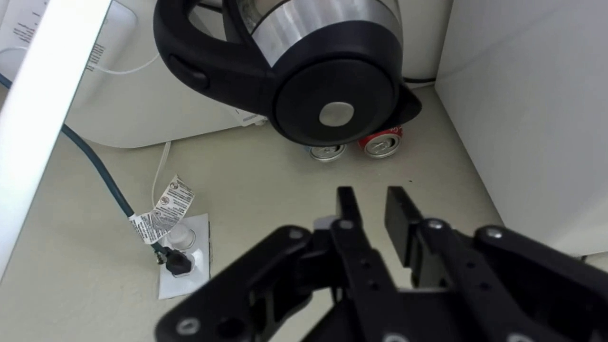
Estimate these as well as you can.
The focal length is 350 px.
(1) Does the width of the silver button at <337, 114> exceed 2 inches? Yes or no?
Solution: No
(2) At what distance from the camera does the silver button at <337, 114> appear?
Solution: Close to 0.260 metres.
